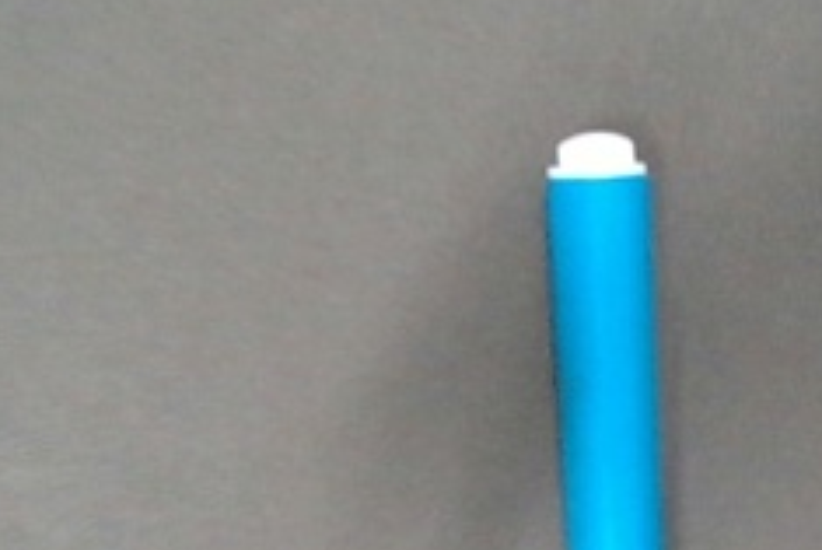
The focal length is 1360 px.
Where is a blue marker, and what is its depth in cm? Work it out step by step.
Position in the image: (610, 527)
Edges: (569, 543), (667, 538)
Apparent size = √((667 - 569)² + (543 - 538)²) = 98 px
Actual size ≈ 1.6 cm
Distance from the camera = focal length × actual size / apparent size = 1360 × 1.6 / 98 = 22.2 cm
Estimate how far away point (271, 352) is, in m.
0.215
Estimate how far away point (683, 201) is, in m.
0.217
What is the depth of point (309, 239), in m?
0.212
